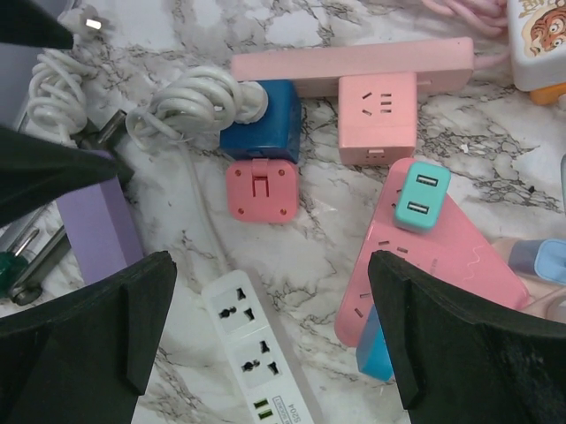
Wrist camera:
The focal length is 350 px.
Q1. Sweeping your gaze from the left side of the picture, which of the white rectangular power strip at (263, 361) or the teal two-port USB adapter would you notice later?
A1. the teal two-port USB adapter

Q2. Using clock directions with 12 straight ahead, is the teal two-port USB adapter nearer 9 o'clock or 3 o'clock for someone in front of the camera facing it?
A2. 9 o'clock

